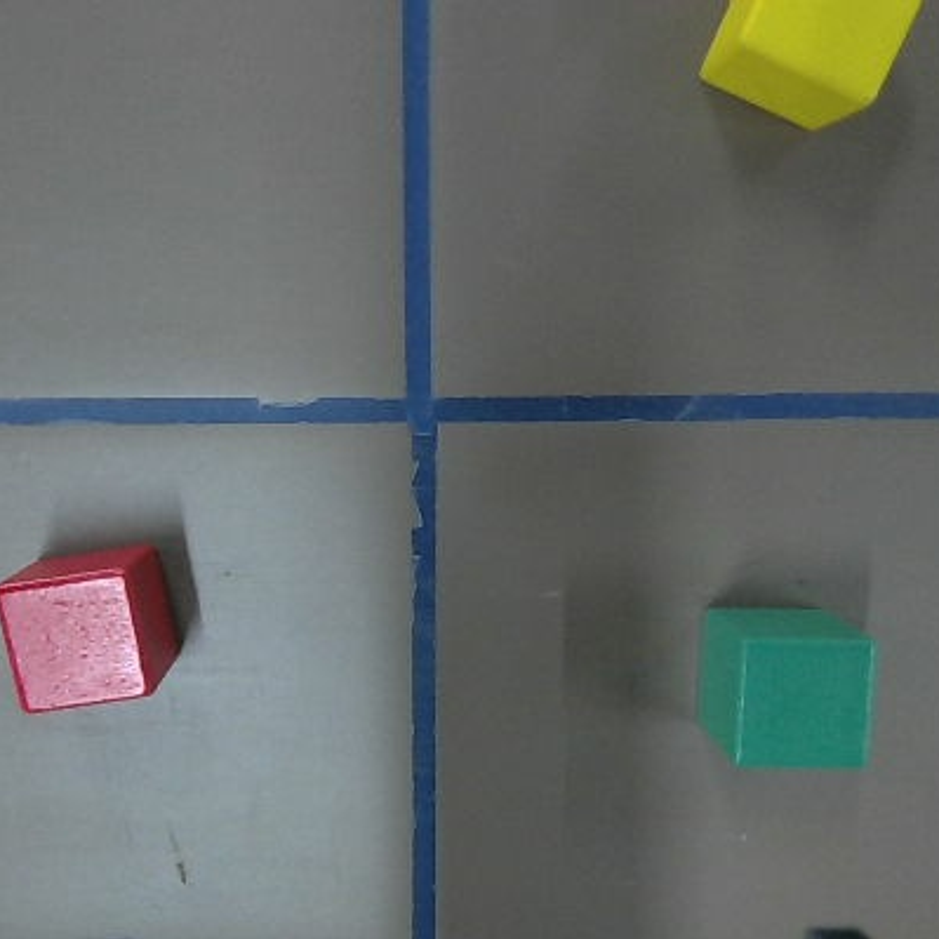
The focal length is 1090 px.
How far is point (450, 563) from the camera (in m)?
0.44
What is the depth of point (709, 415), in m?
0.42
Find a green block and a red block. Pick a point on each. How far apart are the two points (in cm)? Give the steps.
Green block: at (784, 671), depth ≈ 39.3 cm
Red block: at (90, 629), depth ≈ 38.9 cm
Offset in the image plane ≈ 24.9 cm
Depth offset = 39.3 − 38.9 = 0.4 cm
Distance = √(offset in the image plane² + depth offset²) = √(24.9² + 0.4²) = 24.9 cm
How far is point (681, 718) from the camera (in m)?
0.45
